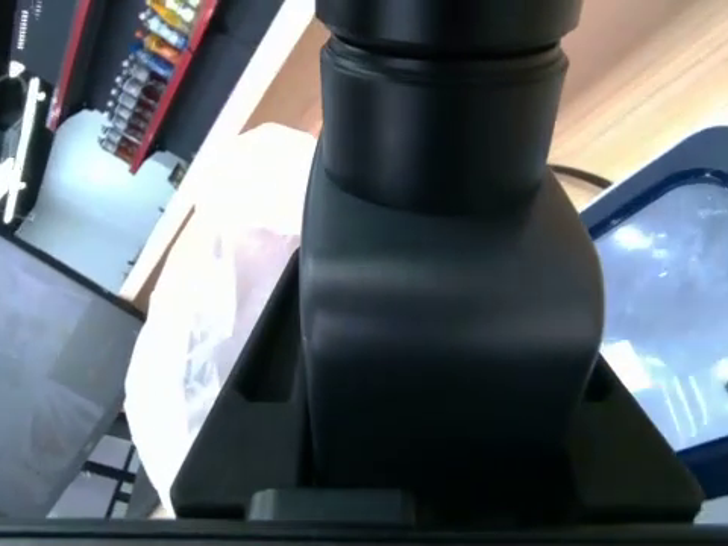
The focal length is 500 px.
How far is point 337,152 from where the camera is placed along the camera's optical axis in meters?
0.07

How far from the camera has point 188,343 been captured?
18.38 inches

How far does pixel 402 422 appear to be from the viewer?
0.213ft

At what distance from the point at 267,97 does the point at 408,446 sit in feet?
1.27

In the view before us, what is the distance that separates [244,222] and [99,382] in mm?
444

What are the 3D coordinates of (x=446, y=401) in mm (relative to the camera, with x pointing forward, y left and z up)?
(62, -10, -16)

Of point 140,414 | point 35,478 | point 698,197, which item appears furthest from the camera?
point 35,478

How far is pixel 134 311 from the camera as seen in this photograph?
0.62 metres

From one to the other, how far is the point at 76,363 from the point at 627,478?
0.73 meters

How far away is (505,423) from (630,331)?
91mm

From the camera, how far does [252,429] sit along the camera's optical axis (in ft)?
0.24

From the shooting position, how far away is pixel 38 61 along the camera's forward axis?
2.19 m

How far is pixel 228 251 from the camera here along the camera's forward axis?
0.43m

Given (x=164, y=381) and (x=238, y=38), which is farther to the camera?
(x=238, y=38)

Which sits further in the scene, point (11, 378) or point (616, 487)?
point (11, 378)

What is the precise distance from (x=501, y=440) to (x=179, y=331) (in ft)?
1.44

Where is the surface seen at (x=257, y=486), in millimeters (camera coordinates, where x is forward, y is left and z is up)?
(67, 14, -29)

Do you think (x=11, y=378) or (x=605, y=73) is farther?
(x=11, y=378)

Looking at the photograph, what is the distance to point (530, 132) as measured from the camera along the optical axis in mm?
60

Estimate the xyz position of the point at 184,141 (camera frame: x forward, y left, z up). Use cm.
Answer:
(229.0, 82.7, 60.4)

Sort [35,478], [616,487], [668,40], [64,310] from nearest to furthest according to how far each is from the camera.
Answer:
[616,487] → [668,40] → [64,310] → [35,478]

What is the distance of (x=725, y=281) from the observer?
4.69 inches

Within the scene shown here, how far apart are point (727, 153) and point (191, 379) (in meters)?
0.44
